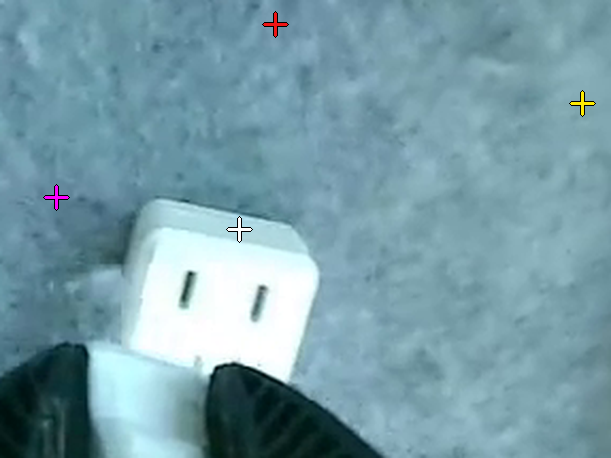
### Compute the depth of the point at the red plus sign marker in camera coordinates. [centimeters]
16.4 cm

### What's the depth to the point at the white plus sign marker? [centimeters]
16.0 cm

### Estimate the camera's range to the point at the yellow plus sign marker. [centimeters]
17.8 cm

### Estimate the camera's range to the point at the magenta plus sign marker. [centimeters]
16.3 cm

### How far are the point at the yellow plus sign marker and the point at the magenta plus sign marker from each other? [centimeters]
9.6 cm

